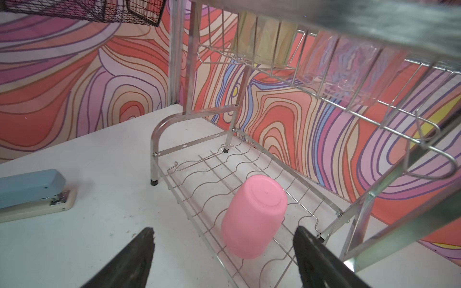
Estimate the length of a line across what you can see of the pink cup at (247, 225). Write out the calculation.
Real size ≈ 11.9 cm
Edge pixels: (231, 252), (275, 181)
Size in pixels = sqrt((275 - 231)^2 + (252 - 181)^2) = 84 px
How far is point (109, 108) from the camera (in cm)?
52.0
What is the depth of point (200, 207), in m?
0.347
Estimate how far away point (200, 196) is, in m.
0.367
